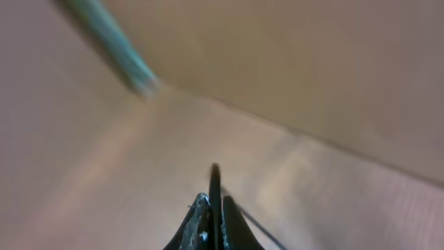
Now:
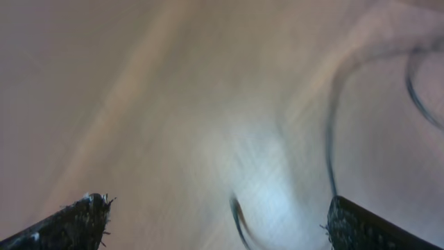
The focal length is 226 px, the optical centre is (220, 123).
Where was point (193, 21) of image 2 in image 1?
[148, 156]
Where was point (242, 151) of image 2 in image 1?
out of view
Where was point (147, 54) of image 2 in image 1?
[99, 184]
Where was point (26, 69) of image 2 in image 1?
out of view
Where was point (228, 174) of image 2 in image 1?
out of view
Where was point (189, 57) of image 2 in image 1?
[140, 191]
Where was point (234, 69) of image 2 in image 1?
[181, 208]
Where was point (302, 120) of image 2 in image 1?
out of view
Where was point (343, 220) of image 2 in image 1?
on the gripper
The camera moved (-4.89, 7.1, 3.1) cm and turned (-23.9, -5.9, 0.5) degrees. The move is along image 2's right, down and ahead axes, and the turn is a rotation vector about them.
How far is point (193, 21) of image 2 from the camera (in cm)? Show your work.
Same point in image 1: (148, 156)
Lens distortion: small
Corrected for the turn = (148, 156) rotated by (23.9, 5.9, -0.5) degrees = (172, 61)
Parallax in y = 61 - 21 = 40 px
Pixels from centre = 61 - 123 = -62 px
Depth = (focal length * move down - pixels from centre * move ahead) / parallax = (226 * 7.1 - (-62) * 3.1) / 40 = (1604.6 - (-192.2)) / 40 = 1796.8 / 40 = 44.9 cm
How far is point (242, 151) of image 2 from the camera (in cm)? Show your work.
Same point in image 1: out of view, so can't triangulate
Depth: about 37.1 cm
